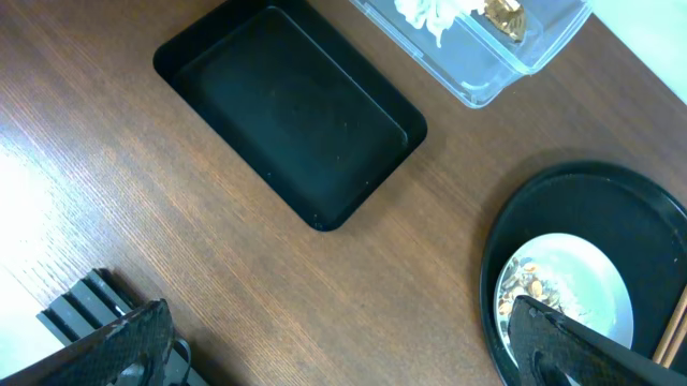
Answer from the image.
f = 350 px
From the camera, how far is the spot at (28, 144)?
36.3 centimetres.
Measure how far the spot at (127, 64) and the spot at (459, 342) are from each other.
50.5 centimetres.
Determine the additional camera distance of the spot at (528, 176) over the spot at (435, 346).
6.9 centimetres.
